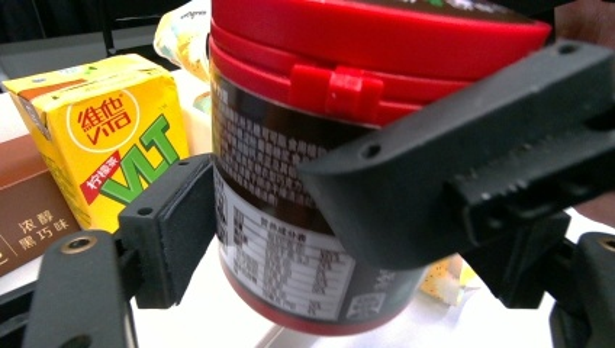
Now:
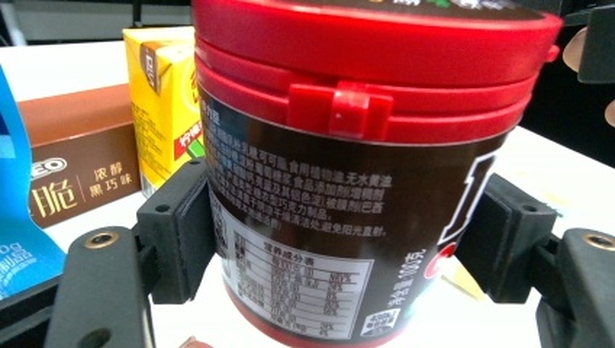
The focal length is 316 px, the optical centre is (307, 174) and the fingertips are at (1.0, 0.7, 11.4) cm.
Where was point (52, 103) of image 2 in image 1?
out of view
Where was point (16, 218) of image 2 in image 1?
out of view
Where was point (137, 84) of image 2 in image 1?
[35, 134]
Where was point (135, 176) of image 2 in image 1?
[71, 219]
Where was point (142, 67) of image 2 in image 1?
[30, 117]
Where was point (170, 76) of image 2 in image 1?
[50, 123]
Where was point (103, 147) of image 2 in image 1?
[27, 197]
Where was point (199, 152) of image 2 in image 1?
[118, 191]
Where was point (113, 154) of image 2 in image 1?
[39, 203]
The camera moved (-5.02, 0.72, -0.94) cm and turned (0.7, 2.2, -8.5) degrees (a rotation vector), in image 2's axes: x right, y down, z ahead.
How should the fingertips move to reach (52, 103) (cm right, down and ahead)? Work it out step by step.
In image 1: out of view, so can't triangulate
Depth by eye ≈ 18.2 cm
Right of the camera = (x - centre x) × depth / focal length = (52 - 307) × 18.2 / 316 = -14.7 cm
Down from the camera = (y - centre y) × depth / focal length = (103 - 174) × 18.2 / 316 = -4.1 cm
Offset = (right, down, depth) - fingertips = (-14.7, -4.1, 18.2) - (1.0, 0.7, 11.4) = (-15.7, -4.8, 6.8) cm
Between the fingers? no
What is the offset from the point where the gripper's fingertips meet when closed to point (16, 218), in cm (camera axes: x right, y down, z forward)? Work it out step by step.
In image 1: out of view, so can't triangulate
Depth by eye ≈ 12.0 cm
Right of the camera ≈ -11.2 cm
Down from the camera ≈ 1.7 cm
Offset = (right, down, depth) - fingertips = (-11.2, 1.7, 12.0) - (1.0, 0.7, 11.4) = (-12.2, 1.0, 0.6) cm
Between the fingers? no
